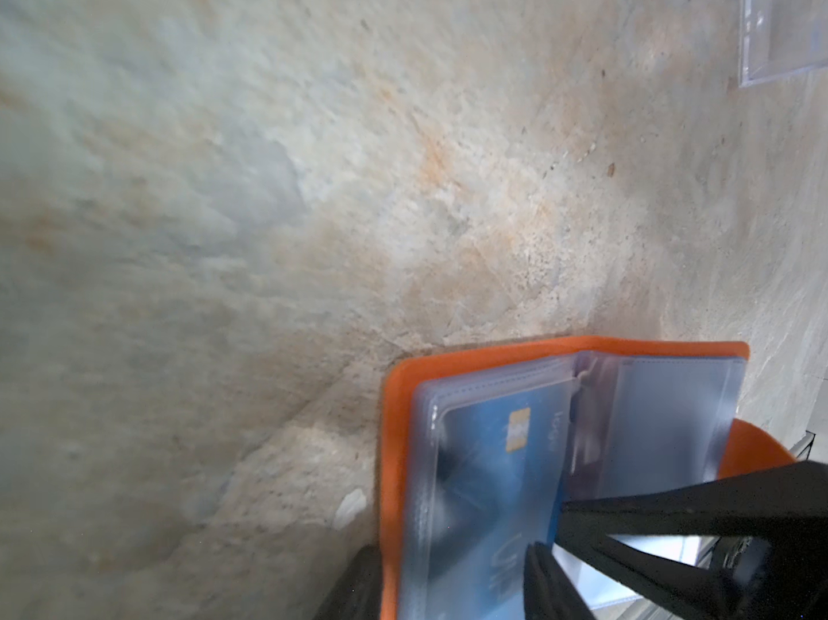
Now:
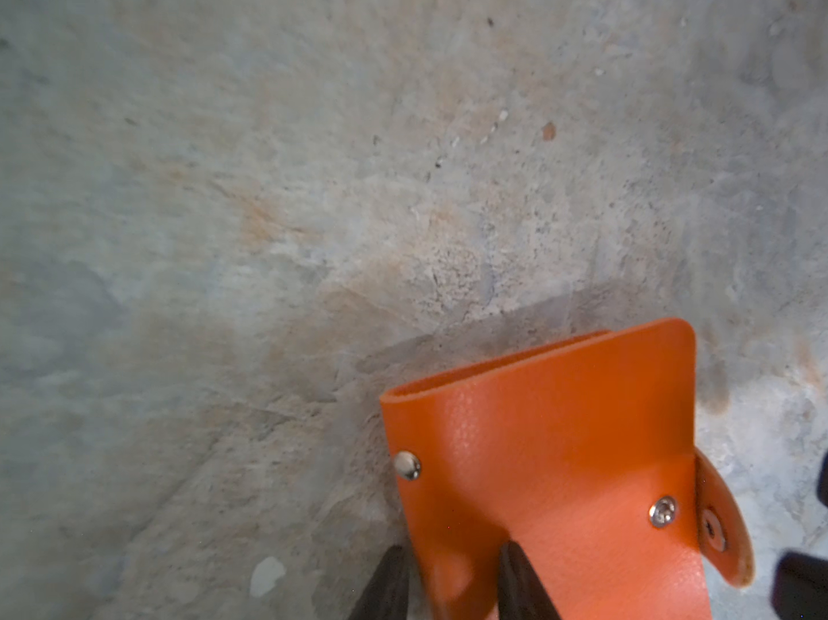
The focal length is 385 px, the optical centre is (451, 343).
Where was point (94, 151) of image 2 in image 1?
[327, 38]
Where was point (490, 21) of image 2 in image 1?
[603, 72]
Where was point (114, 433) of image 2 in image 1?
[260, 338]
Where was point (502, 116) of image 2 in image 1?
[592, 146]
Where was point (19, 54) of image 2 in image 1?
out of view
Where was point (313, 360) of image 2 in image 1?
[439, 304]
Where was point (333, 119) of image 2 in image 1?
[503, 99]
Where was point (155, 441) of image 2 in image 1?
[295, 354]
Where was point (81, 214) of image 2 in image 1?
[297, 95]
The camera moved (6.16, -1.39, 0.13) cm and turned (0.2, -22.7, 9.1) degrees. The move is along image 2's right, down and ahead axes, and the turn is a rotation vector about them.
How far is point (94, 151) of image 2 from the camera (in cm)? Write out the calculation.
Same point in image 1: (327, 38)
Lens distortion: small, but non-square pixels can throw off triangulation
Estimated depth ≈ 6.8 cm
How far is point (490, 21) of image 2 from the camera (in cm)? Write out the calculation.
Same point in image 1: (603, 72)
Lens distortion: small, but non-square pixels can throw off triangulation
Estimated depth ≈ 8.5 cm
